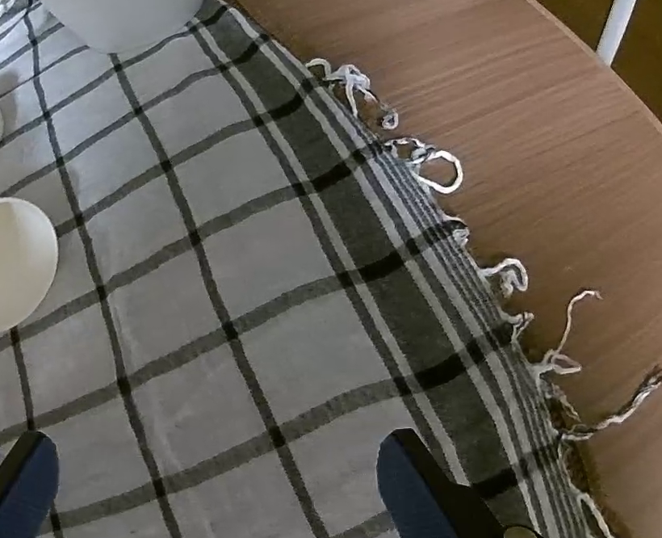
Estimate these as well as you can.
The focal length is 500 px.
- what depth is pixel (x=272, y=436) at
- I'd estimate 20.7cm.
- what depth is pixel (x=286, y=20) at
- I'd estimate 32.2cm.
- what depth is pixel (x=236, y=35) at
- I'd estimate 30.4cm.
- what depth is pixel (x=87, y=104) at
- I'd estimate 29.9cm.
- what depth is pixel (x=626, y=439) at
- I'd estimate 20.0cm.
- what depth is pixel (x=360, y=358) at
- I'd estimate 21.8cm.
